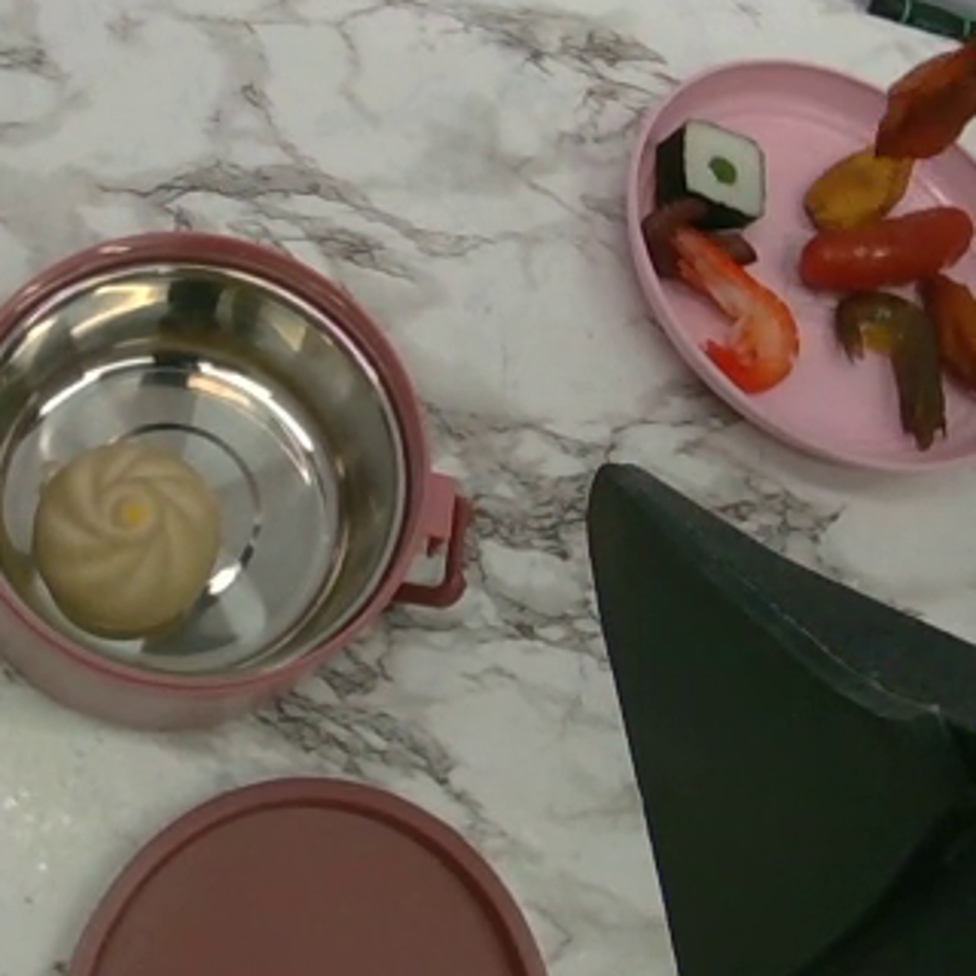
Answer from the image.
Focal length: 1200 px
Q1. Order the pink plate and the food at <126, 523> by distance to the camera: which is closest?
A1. food

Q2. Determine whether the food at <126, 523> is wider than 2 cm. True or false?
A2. True

